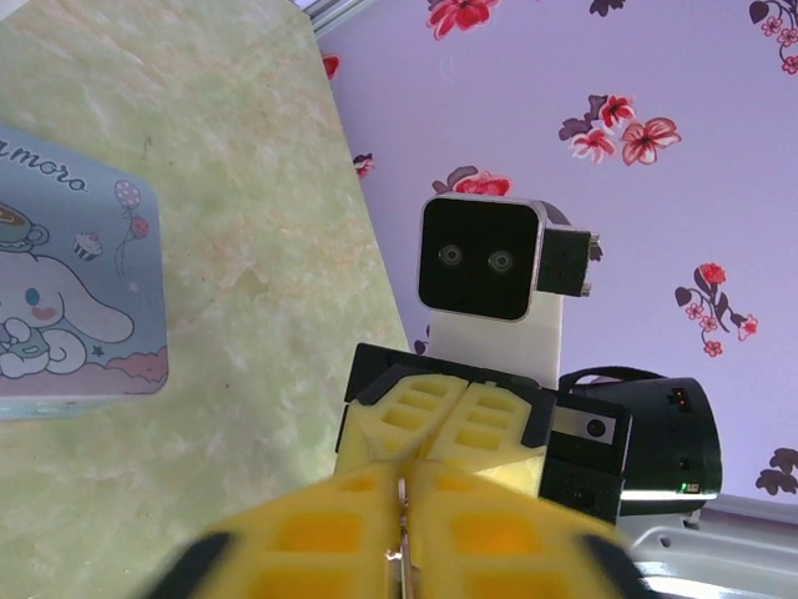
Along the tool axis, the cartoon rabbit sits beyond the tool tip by 0.123 metres.
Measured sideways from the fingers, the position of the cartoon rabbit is 0.166 metres to the left.
